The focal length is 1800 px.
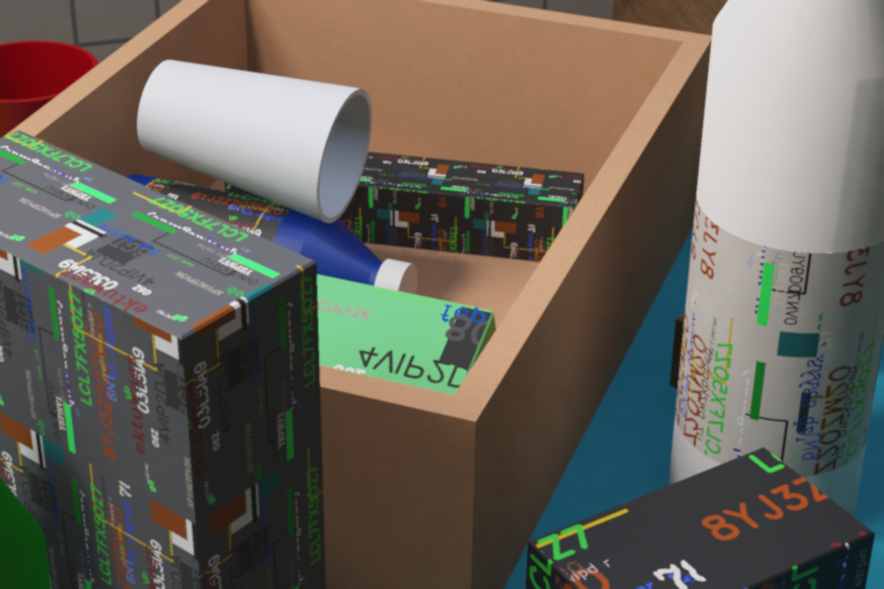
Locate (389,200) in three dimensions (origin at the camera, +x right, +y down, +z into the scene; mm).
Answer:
(-30, -54, 1023)

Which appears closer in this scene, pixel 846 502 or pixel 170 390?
pixel 170 390

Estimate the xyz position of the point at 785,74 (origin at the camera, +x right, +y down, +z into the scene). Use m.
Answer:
(0.134, -0.086, 0.699)

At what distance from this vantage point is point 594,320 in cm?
85.9

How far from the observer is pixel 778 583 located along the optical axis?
0.68 metres

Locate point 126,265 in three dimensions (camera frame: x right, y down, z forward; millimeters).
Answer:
(-101, -9, 574)

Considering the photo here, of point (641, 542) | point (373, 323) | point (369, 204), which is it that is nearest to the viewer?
point (641, 542)

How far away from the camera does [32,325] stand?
0.59 meters

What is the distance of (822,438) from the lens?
787 millimetres

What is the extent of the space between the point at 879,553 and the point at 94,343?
1.331 feet

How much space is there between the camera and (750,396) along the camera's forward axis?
778 millimetres

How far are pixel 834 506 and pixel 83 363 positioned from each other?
0.31m

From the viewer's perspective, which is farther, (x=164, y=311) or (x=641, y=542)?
(x=641, y=542)

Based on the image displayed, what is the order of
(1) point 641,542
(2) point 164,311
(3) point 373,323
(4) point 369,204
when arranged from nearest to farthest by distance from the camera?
(2) point 164,311 → (1) point 641,542 → (3) point 373,323 → (4) point 369,204

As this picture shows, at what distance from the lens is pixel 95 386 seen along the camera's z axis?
1.905ft

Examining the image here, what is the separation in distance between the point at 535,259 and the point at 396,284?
0.13 meters

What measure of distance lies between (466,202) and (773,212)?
12.19 inches

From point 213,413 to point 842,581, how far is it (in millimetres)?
281

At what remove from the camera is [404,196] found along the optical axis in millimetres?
1020

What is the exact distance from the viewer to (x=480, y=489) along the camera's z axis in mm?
718

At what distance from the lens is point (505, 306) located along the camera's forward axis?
38.78 inches

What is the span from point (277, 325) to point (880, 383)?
0.45 m

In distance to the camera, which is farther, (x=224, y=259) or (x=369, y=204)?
(x=369, y=204)
